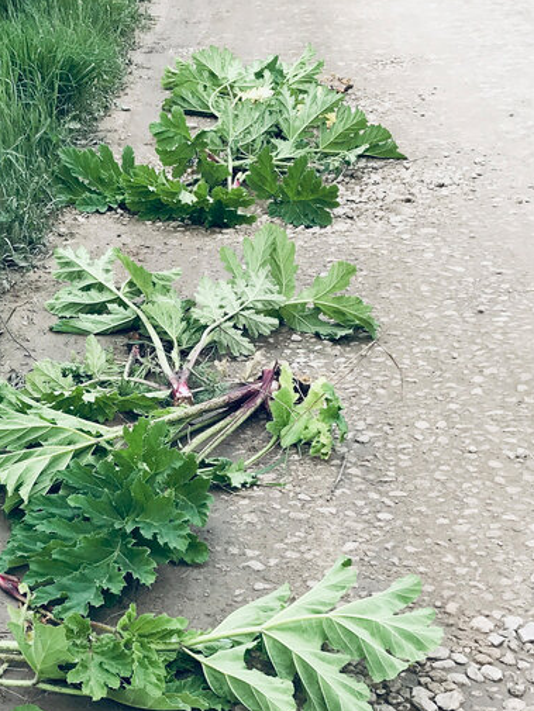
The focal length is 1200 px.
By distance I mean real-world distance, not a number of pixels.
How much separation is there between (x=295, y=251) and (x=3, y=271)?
1.28 metres

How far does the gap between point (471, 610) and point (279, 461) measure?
89 cm

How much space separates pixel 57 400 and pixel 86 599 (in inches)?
30.6

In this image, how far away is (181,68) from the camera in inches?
260

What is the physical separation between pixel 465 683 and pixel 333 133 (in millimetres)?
3608

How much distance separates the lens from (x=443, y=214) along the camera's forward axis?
18.2 ft

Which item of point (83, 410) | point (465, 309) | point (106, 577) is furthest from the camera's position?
point (465, 309)

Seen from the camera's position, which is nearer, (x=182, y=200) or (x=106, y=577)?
(x=106, y=577)

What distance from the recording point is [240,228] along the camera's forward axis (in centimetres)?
556

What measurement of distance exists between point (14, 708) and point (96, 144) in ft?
14.3

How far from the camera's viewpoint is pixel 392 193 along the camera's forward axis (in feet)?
19.2

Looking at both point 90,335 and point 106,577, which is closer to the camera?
point 106,577

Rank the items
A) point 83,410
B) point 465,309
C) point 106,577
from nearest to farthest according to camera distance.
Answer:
point 106,577 → point 83,410 → point 465,309

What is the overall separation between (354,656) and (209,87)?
4240 mm

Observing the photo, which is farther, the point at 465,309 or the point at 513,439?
the point at 465,309

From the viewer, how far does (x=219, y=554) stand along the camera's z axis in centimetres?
326

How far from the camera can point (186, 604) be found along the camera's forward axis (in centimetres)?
306

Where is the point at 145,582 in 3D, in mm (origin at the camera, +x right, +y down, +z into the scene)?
(-299, 563, 2928)

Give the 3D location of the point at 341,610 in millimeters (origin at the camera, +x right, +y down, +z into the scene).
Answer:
(176, 597, 2786)

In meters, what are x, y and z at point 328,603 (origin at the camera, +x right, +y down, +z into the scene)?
(0.15, 0.59, 2.83)

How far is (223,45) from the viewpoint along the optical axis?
8268 mm

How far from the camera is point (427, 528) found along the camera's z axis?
3.37 m

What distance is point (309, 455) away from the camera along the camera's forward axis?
372 cm
